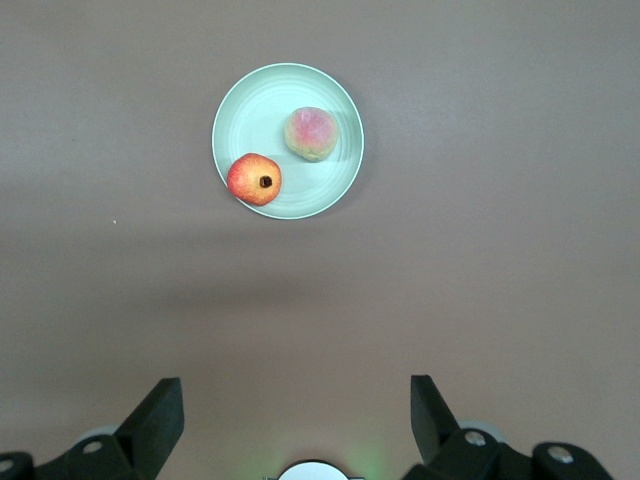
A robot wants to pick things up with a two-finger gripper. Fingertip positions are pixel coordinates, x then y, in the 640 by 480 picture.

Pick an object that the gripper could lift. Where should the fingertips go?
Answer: [[249, 147], [262, 209]]

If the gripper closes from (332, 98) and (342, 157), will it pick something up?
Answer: No

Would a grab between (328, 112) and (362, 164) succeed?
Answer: No

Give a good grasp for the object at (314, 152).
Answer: [[290, 156], [335, 110]]

